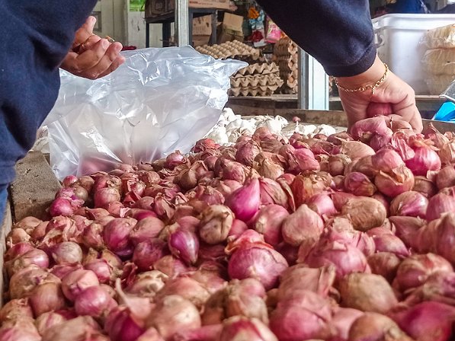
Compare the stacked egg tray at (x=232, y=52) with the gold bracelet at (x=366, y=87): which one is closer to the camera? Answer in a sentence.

Comparing the stacked egg tray at (x=232, y=52) and the gold bracelet at (x=366, y=87), the smaller distance from the camera belongs to the gold bracelet.

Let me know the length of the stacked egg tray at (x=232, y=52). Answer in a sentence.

The overall length of the stacked egg tray at (x=232, y=52) works out to 10.6 in.

